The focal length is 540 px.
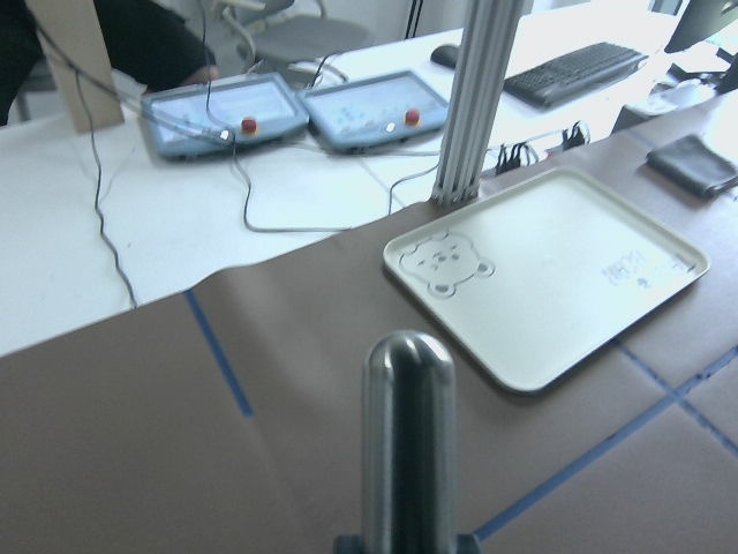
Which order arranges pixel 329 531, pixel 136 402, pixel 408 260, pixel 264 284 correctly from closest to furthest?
pixel 329 531, pixel 136 402, pixel 264 284, pixel 408 260

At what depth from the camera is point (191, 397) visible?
0.538 metres

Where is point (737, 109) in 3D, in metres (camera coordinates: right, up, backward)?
(0.727, 0.338, -1.053)

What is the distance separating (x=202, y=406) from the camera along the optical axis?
532 millimetres

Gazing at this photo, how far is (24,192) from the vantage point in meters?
0.912

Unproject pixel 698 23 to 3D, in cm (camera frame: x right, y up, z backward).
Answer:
(70.1, 54.7, -113.6)

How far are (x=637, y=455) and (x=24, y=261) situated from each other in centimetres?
84.8

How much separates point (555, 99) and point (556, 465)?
96.1 cm

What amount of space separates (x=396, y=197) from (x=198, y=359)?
0.508 meters

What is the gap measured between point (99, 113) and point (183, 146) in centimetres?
20.9

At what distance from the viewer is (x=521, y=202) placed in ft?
2.608

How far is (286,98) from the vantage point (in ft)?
3.674

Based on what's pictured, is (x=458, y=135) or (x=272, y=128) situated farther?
(x=272, y=128)

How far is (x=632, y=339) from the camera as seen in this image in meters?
0.622

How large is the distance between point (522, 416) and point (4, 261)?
763 mm

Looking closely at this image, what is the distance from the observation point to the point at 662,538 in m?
0.464

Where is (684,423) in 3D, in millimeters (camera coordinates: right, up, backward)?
(322, -146, -547)

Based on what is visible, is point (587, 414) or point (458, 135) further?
point (458, 135)

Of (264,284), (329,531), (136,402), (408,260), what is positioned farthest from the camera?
(408,260)

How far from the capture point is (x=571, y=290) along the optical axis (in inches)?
26.51

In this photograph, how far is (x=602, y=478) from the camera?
50.1 cm

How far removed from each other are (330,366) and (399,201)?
0.455 m

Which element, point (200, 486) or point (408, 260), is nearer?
point (200, 486)
